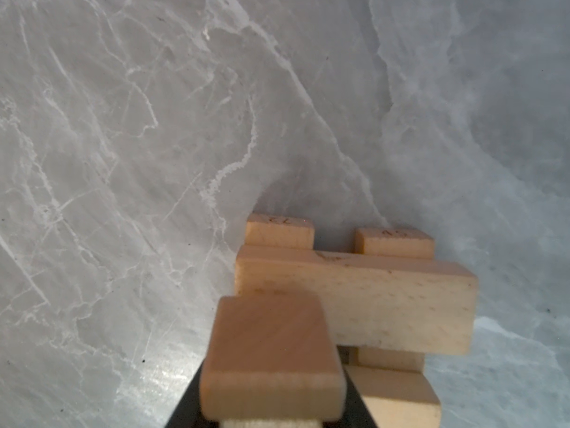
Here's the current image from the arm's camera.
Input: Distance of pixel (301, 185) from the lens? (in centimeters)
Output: 12.4
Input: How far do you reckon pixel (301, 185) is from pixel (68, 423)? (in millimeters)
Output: 144
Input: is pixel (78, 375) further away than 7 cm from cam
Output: yes
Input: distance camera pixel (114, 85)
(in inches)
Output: 4.6
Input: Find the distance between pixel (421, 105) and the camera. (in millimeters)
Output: 119
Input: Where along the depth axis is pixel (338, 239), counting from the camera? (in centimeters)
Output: 12.8
